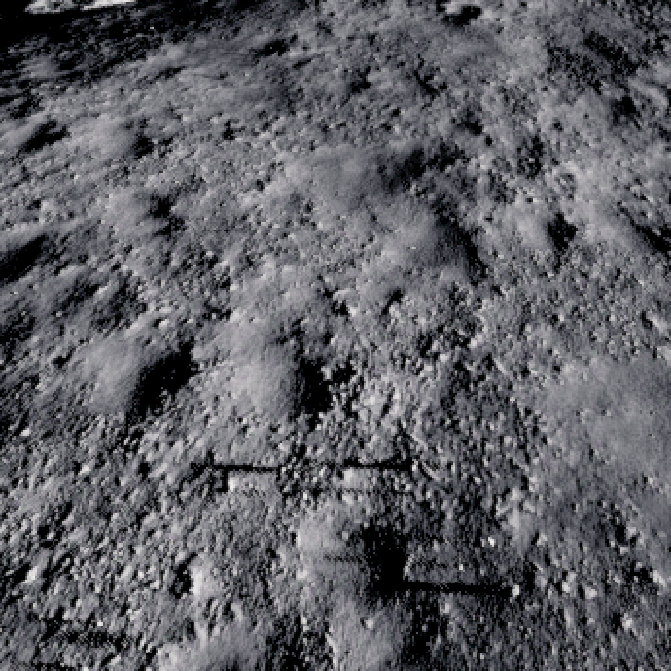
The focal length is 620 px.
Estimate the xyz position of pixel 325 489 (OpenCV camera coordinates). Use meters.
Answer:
(-0.03, 0.94, 4.20)

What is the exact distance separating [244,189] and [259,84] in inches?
115

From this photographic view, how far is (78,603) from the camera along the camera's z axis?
3.70 meters

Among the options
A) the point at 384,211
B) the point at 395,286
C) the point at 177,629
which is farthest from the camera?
the point at 384,211

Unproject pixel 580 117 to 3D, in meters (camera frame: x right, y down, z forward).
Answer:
(3.56, -3.16, 8.32)

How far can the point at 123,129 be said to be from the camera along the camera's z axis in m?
7.51

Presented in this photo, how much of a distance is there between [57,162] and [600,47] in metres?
9.32

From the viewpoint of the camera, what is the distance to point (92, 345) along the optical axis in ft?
16.3

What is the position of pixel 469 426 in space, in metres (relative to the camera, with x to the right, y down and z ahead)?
(0.98, 0.63, 4.54)

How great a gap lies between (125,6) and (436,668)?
11834 mm

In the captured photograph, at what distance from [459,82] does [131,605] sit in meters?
8.00

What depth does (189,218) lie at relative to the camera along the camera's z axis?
622 cm

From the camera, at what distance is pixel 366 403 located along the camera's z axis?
467 cm

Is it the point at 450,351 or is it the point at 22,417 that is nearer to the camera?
the point at 22,417

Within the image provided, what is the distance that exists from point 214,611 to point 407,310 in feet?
8.74

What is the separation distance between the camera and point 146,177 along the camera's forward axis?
22.1 feet

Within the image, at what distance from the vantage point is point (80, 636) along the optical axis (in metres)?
3.60

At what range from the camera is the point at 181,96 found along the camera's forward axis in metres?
8.31

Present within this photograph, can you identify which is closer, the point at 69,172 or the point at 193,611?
the point at 193,611

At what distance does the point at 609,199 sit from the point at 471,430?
3.91m

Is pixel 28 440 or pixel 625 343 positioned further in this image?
pixel 625 343

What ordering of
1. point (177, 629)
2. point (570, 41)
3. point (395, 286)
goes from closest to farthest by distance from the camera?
point (177, 629) < point (395, 286) < point (570, 41)

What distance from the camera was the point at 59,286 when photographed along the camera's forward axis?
5.42 m
